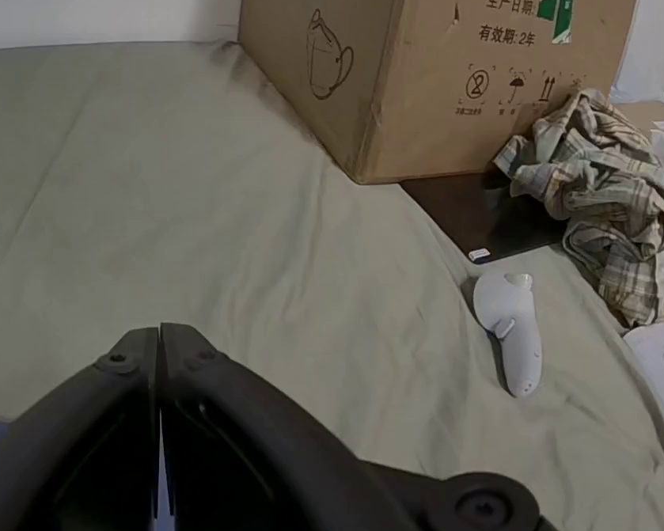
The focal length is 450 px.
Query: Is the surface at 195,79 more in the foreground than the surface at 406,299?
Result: No
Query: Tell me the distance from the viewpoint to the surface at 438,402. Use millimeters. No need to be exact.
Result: 369
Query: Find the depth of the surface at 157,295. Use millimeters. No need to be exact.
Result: 369
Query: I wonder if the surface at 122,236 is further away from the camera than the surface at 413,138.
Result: No
